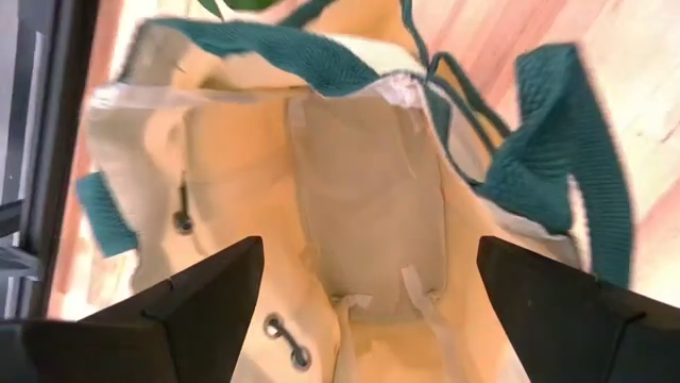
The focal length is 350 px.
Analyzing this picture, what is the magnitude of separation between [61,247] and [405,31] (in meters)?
0.350

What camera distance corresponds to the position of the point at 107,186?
0.103 meters

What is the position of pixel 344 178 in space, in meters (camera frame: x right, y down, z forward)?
(0.001, -0.011, 0.241)

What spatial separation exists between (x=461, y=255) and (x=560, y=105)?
6.98 inches

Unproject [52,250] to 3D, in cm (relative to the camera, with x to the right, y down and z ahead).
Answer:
(-26.6, 5.1, 31.2)

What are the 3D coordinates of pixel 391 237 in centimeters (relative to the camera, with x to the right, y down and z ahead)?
(3.5, 3.1, 24.8)

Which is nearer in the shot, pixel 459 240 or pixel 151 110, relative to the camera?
pixel 151 110

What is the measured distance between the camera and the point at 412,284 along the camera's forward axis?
0.831ft

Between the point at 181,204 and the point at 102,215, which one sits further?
the point at 181,204

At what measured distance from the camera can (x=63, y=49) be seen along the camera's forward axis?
23.7cm

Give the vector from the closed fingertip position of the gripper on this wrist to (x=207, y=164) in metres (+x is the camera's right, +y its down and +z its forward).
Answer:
(-0.067, -0.032, 0.036)

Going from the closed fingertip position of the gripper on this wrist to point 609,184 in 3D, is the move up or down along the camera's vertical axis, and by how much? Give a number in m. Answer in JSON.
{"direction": "up", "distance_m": 0.021}

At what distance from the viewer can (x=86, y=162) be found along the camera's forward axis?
27.9 cm

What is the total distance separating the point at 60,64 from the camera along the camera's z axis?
24.0cm

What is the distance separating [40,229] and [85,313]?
96 millimetres

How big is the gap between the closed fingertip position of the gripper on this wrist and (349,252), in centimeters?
14.9

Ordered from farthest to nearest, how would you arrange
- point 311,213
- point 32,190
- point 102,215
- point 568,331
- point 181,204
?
point 32,190
point 311,213
point 181,204
point 102,215
point 568,331

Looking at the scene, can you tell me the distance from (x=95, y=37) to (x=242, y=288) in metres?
0.259

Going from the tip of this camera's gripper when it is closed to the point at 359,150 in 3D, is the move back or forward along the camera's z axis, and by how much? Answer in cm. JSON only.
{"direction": "forward", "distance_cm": 12.5}

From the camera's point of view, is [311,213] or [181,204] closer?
[181,204]

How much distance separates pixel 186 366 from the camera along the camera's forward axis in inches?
2.57

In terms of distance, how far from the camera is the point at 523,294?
85 millimetres

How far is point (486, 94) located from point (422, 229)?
9.7 cm

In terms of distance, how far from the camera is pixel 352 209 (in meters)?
0.247

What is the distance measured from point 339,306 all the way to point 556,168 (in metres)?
0.208

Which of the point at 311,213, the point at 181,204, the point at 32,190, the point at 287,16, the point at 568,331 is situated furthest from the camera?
the point at 32,190

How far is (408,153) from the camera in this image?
22.9cm
